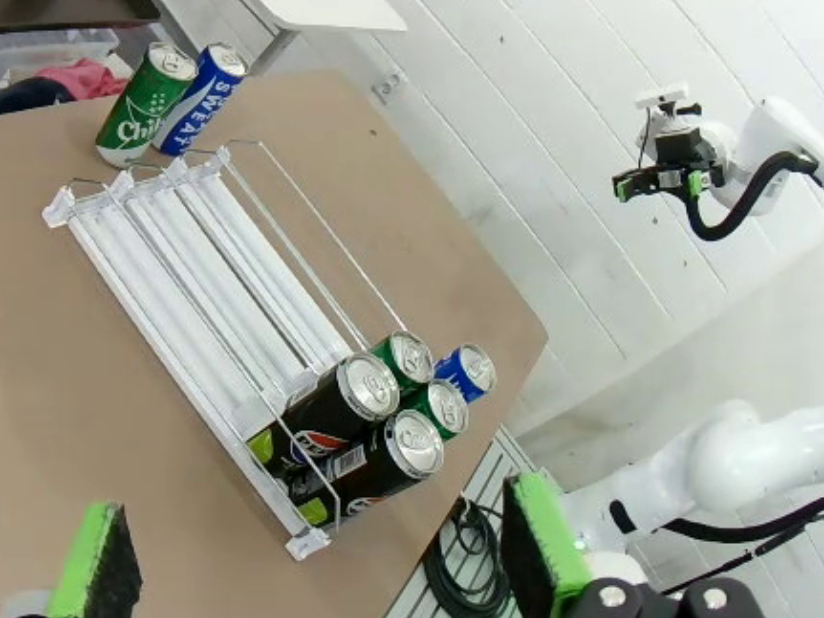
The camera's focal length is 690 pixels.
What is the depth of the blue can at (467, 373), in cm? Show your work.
Physical size ≈ 5.0 cm
Endpoints: (451, 352), (483, 395)
Size in the image = √((483 - 451)² + (395 - 352)²) = 54 px
Distance = focal length × physical size / size in the image = 690 × 5.0 / 54 = 63.9 cm
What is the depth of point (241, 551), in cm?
53.5
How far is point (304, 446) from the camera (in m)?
0.537
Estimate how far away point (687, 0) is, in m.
1.606
